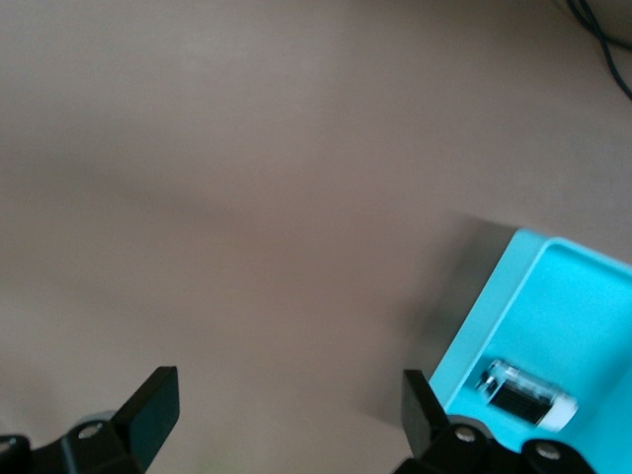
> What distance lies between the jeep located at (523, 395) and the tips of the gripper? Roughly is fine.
0.41 meters.
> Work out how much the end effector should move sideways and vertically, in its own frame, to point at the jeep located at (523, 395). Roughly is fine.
Right 0.26 meters; down 0.16 meters.
